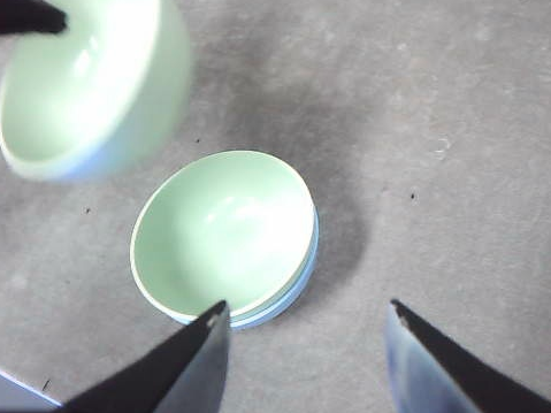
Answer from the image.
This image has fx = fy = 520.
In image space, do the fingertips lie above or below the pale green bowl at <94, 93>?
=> Below
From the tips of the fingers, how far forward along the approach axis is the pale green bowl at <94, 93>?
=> 9.7 in
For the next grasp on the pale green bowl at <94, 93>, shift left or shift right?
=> Left
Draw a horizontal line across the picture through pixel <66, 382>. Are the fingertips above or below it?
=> Above
